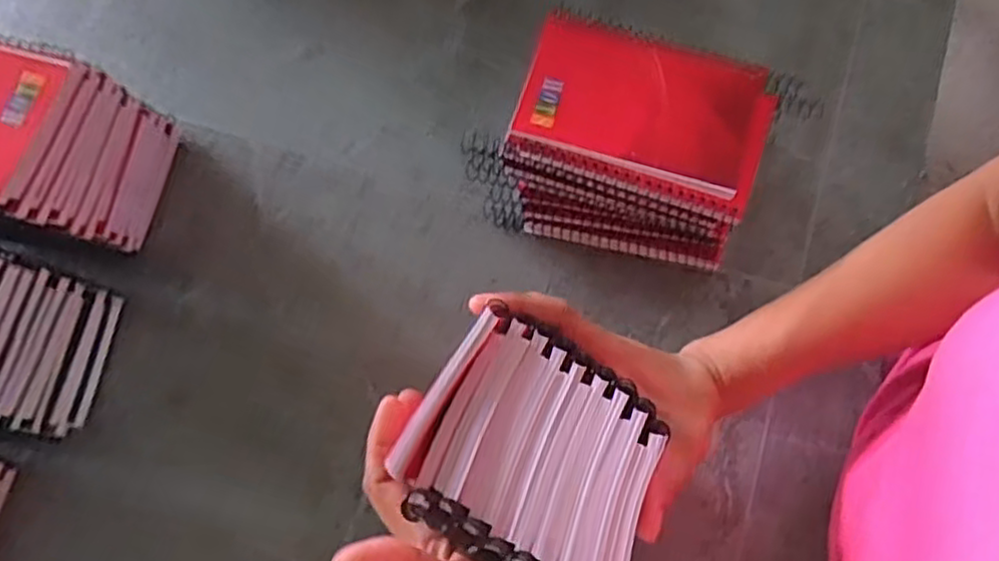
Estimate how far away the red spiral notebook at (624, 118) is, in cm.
39.3
